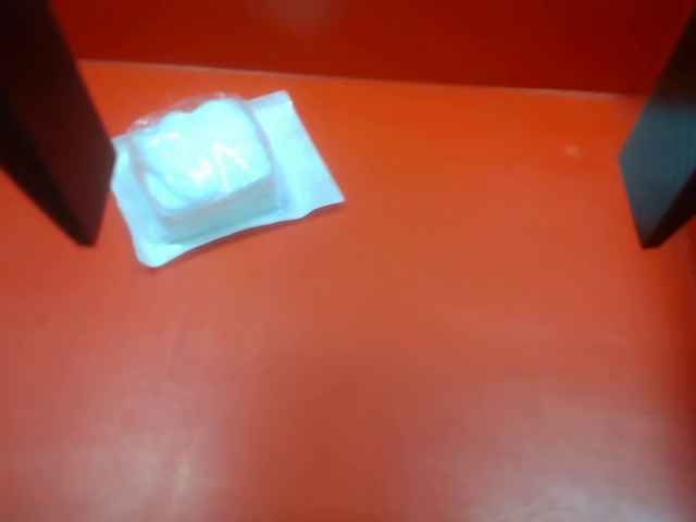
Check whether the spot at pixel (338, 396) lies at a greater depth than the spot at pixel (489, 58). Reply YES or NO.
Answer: NO
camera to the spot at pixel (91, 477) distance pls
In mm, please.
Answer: 214 mm
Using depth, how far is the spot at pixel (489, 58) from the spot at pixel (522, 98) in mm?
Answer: 25 mm
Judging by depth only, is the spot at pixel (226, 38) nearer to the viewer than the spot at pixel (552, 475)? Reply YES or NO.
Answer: NO
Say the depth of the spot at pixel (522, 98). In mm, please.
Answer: 311 mm
